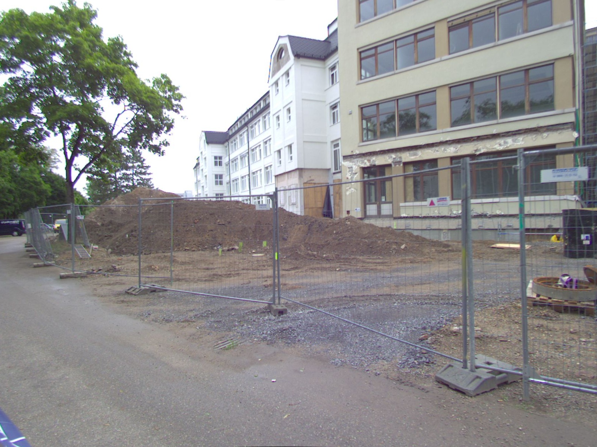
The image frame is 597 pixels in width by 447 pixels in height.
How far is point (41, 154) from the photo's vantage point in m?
19.0

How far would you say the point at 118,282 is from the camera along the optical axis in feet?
31.0

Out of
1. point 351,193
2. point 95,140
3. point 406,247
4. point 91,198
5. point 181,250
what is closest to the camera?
point 406,247

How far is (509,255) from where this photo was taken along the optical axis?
1314 centimetres

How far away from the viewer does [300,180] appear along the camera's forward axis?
38.2 meters

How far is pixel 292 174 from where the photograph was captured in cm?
3975

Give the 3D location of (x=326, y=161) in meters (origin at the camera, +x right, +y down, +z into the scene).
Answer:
(2.90, -6.39, 39.27)

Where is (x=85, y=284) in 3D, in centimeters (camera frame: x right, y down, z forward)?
(-548, 153, 936)

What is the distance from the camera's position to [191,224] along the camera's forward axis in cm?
1750

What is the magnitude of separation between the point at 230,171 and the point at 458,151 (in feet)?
191

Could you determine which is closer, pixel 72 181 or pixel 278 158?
pixel 72 181

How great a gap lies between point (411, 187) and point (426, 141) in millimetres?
2949

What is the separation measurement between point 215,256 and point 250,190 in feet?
163

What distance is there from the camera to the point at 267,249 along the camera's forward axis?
1535 cm

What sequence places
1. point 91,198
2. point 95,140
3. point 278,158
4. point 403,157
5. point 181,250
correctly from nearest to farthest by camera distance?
point 181,250 < point 95,140 < point 403,157 < point 278,158 < point 91,198

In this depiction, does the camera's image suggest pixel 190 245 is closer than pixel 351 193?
Yes

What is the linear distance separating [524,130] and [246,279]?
1833 centimetres

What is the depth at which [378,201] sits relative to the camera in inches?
1209

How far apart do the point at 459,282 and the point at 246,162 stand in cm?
6022

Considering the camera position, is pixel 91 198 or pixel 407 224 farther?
pixel 91 198

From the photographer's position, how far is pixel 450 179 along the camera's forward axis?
2274cm

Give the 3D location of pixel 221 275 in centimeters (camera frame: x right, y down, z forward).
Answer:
(-211, 138, 1009)

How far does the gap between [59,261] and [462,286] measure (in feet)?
47.3
